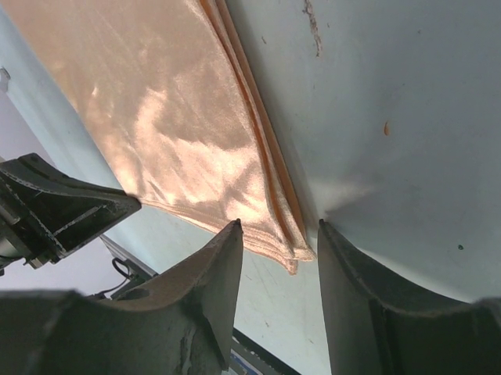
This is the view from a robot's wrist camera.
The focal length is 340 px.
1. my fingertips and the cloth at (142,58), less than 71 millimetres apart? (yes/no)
No.
